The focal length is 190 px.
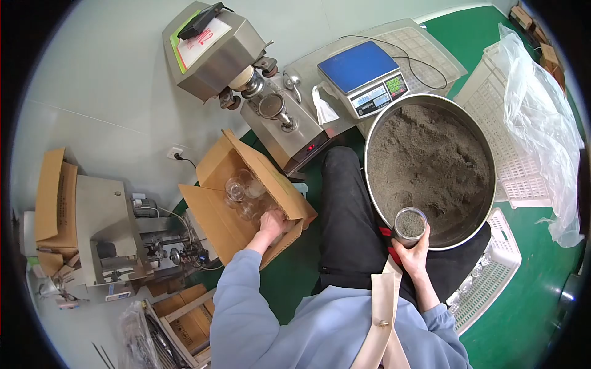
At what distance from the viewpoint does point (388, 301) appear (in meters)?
0.31

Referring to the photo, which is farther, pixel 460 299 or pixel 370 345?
pixel 460 299

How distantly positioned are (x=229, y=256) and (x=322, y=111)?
627 millimetres

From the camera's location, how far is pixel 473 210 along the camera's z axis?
49.8 cm

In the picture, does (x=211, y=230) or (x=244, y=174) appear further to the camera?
(x=244, y=174)

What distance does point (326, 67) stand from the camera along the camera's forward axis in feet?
2.04

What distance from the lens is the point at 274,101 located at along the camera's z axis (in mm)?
588

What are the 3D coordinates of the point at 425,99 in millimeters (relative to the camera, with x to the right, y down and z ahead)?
(477, -351, 537)

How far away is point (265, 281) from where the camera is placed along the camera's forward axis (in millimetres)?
1273

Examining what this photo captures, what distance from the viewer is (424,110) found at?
567 mm

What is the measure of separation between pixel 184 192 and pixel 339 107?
27.28 inches

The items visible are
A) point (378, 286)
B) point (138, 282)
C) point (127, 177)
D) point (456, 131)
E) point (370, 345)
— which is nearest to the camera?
point (370, 345)

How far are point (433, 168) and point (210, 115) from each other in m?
1.18

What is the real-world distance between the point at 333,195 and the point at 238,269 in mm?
312

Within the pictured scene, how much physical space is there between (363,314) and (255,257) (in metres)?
0.32

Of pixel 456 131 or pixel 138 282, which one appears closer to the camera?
pixel 456 131

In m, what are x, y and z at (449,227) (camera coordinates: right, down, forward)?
(0.605, 0.144, 0.585)

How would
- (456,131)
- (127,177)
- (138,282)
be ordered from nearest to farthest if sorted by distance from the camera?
(456,131), (138,282), (127,177)

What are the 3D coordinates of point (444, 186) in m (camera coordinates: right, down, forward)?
(0.578, -0.023, 0.597)

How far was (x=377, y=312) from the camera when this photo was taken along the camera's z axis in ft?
0.94

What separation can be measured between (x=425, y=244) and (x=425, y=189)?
374 mm

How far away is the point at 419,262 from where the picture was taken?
1.261ft

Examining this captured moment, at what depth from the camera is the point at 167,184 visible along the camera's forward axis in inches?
44.94
